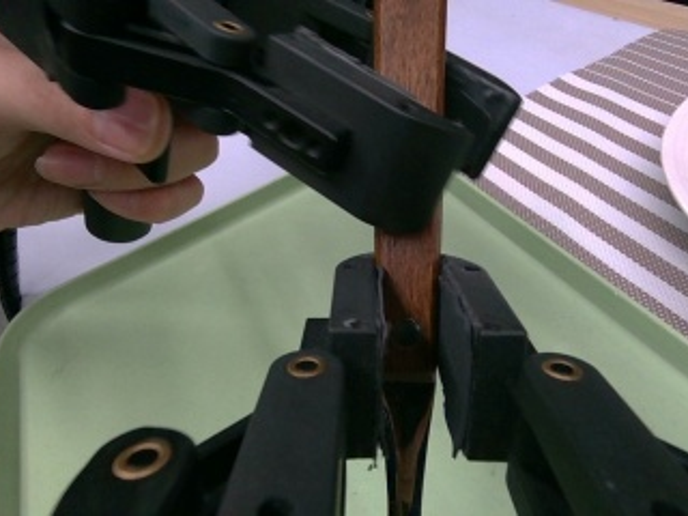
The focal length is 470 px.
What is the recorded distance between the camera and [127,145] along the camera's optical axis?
4.93 inches

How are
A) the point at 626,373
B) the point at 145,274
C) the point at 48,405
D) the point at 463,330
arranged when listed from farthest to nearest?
the point at 145,274
the point at 48,405
the point at 626,373
the point at 463,330

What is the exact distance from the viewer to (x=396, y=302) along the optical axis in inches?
3.41

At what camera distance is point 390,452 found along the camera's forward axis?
0.089 m

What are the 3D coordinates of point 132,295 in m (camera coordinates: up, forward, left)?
(-0.022, 0.275, 0.123)

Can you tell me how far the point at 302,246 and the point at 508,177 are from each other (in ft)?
0.432

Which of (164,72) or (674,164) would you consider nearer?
(164,72)

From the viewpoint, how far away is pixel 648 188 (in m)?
0.251

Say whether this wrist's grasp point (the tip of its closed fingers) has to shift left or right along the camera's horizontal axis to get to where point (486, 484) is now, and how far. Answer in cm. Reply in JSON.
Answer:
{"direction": "right", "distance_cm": 4.0}

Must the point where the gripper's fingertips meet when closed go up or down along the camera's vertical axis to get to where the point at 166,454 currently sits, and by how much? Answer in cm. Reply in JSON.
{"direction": "down", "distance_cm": 1.7}

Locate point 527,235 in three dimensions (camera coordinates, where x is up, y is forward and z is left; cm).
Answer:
(1.1, 23.3, -9.3)

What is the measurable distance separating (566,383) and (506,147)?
267 mm

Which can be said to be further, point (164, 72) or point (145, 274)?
point (145, 274)

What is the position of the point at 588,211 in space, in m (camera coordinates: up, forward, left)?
(0.025, 0.248, -0.133)

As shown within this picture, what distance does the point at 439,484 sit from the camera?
0.172 m

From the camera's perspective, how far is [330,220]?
0.936 feet

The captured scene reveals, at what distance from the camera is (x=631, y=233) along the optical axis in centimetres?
23.2

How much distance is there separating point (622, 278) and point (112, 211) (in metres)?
0.225

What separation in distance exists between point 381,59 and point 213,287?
205 mm

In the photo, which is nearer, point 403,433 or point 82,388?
point 403,433

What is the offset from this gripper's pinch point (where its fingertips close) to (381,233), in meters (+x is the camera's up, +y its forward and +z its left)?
(0.011, -0.026, 0.006)

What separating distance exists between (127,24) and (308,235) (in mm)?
198

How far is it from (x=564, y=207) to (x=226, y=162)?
24.3 centimetres

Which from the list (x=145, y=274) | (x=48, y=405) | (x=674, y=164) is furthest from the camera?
(x=145, y=274)

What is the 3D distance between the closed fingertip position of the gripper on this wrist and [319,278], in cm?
14.6

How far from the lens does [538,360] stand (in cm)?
6.6

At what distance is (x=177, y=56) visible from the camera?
0.086m
